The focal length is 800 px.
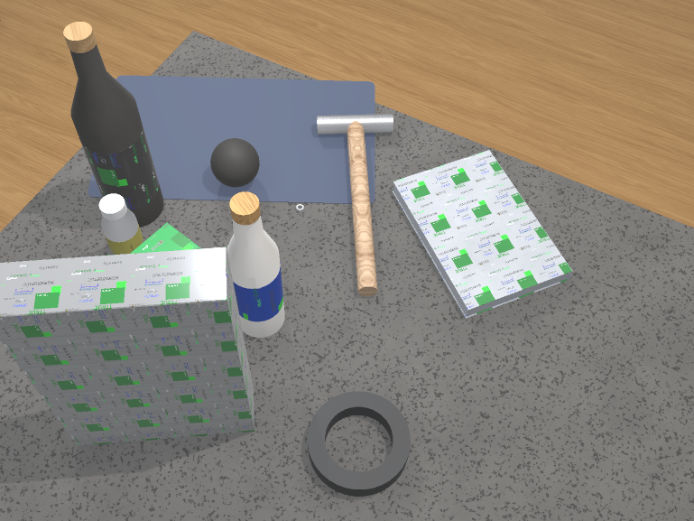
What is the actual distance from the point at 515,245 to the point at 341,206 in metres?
0.240

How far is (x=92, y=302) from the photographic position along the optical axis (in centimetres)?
66.5

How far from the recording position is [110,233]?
958 mm

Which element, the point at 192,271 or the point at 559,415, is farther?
the point at 559,415

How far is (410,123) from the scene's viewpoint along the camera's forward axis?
1185 mm

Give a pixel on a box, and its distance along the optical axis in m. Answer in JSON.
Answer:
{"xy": [128, 342], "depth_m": 0.713}

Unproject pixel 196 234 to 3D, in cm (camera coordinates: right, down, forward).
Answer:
(-20.2, -3.5, 106.7)

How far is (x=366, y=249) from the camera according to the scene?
3.365ft

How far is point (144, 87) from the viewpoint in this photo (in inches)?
47.85

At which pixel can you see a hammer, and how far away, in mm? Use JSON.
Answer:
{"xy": [359, 186], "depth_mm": 1083}

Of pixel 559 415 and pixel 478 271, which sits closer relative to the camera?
pixel 559 415

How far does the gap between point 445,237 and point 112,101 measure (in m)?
0.445

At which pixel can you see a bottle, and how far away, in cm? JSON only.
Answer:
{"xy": [254, 269], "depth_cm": 86.1}

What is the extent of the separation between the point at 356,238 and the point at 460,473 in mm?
326

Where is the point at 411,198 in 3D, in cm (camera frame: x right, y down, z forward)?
(8.7, -8.4, 107.9)

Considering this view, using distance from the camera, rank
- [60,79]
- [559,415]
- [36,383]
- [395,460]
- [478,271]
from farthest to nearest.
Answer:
[60,79] > [478,271] > [559,415] > [395,460] > [36,383]

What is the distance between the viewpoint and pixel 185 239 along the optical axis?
0.865 metres

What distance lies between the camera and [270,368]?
95.9 centimetres

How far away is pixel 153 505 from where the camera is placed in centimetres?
86.6

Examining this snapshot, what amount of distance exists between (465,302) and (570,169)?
1.305 m
